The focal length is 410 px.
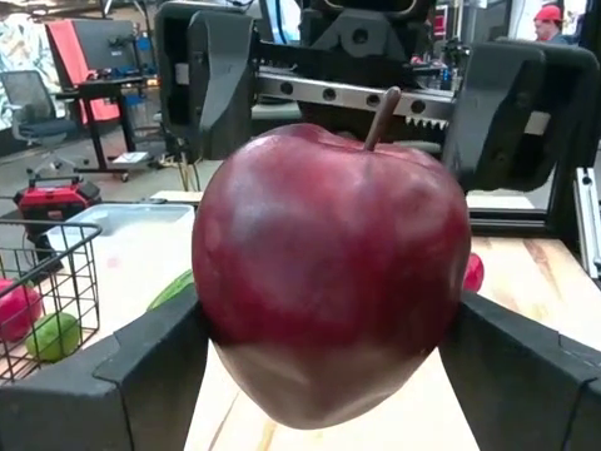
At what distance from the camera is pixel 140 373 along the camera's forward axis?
66 millimetres

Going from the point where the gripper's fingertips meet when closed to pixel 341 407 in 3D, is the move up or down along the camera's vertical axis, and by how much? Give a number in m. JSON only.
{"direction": "down", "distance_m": 0.020}

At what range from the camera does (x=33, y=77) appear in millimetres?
4848

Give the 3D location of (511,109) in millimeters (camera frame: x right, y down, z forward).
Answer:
(81, -44, 158)

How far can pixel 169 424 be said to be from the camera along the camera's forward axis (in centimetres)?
7.9

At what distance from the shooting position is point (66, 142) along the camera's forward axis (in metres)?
5.10

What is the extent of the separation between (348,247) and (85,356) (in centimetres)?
4.9

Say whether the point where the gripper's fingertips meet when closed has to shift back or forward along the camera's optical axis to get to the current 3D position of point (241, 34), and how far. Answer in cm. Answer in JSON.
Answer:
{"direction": "forward", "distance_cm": 5.5}

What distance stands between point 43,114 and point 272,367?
5.95 meters

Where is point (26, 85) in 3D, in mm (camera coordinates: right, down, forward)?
(-3361, -1715, 4836)

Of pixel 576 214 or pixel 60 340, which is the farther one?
pixel 576 214

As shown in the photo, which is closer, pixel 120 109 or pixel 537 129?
pixel 537 129

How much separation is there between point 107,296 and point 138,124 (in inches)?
193.30

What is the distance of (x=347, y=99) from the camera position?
0.602ft

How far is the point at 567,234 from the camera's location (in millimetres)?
590

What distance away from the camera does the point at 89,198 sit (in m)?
2.78

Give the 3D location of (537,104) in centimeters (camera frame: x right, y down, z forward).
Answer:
(9.8, -5.0, 17.1)

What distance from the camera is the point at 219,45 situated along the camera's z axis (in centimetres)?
16.3

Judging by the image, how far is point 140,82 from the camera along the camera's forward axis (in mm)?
4159

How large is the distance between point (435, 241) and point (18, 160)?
6222 millimetres

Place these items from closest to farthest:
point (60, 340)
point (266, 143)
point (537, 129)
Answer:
1. point (266, 143)
2. point (537, 129)
3. point (60, 340)

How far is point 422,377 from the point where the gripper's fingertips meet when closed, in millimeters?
302

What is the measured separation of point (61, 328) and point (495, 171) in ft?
1.38

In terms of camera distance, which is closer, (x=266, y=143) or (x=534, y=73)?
(x=266, y=143)

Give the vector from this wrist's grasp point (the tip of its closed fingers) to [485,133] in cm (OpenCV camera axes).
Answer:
(5.4, -5.0, 2.4)

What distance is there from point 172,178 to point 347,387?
417.4 centimetres

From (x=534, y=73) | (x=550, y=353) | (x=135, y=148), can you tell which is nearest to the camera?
(x=550, y=353)
